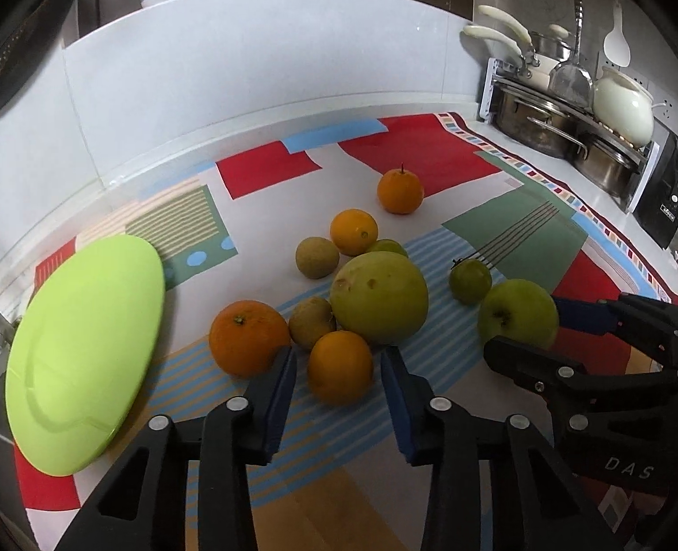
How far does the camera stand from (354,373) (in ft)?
0.36

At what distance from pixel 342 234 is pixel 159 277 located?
130 mm

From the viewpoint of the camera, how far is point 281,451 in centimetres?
10.8

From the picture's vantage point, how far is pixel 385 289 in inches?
4.64

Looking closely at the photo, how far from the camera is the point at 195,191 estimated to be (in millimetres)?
260

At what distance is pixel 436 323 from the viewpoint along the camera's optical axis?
0.16m

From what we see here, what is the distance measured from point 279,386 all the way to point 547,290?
0.679 feet

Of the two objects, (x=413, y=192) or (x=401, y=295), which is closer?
(x=401, y=295)

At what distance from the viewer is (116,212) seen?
9.42 inches

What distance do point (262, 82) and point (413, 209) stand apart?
0.25m

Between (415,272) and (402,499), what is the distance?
111 millimetres

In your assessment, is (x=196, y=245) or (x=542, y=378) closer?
(x=542, y=378)

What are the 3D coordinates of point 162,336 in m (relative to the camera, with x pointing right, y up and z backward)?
(-0.116, -0.039, -0.148)

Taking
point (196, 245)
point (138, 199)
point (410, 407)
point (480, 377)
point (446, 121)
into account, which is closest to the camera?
point (410, 407)

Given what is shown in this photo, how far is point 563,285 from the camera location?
0.17 meters

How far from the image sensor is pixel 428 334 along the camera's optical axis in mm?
151

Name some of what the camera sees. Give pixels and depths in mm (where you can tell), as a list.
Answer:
- lone stemmed orange [400,192]: 212 mm
- patterned cloth [430,152]: 322 mm
- lime-green plate [83,351]
- small orange [340,367]: 109 mm
- large green fruit [380,298]: 117 mm

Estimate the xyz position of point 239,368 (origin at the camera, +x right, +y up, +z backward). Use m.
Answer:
(-0.047, -0.044, -0.117)
